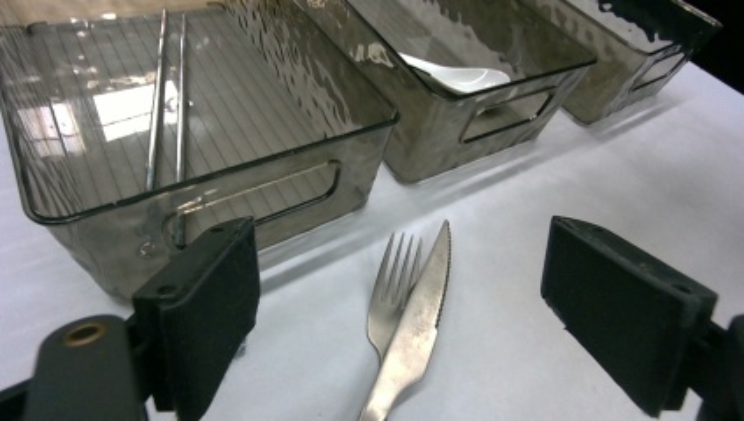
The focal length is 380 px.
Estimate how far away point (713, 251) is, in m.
0.288
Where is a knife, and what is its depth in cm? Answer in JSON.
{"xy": [411, 346], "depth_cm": 18.8}
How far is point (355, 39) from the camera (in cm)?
25.1
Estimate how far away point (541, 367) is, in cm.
20.8
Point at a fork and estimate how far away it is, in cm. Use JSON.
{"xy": [395, 281], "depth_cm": 21.9}
